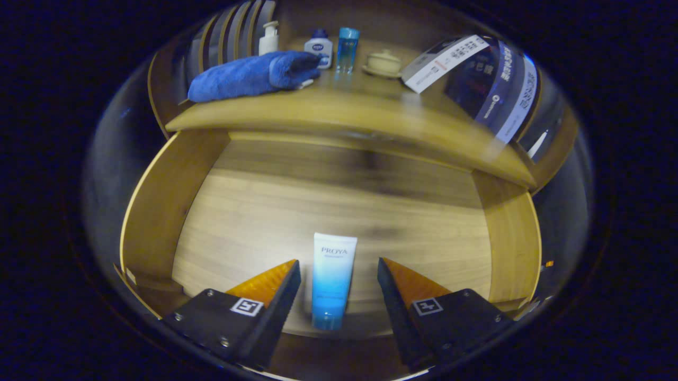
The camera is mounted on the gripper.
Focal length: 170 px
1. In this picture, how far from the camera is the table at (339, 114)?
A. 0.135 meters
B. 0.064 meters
A.
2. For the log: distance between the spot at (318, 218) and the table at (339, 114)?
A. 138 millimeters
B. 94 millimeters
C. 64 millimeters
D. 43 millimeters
A.
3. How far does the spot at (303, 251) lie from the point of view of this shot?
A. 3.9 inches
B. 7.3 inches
B.
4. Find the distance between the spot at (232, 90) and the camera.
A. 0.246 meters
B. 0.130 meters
B.
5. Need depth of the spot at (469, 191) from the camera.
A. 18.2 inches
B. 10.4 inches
B.
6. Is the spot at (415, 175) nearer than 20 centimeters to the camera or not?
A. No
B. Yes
A.
